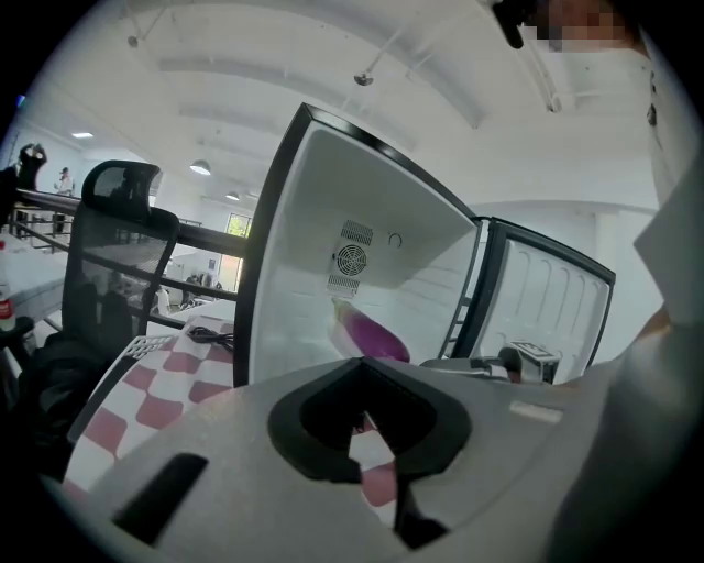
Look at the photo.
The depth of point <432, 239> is 0.424 m.
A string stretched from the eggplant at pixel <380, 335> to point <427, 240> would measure 0.360 m.
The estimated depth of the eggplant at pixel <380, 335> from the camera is 0.184 m.
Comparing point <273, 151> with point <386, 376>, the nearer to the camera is point <386, 376>.
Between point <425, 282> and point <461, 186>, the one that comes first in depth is point <425, 282>.
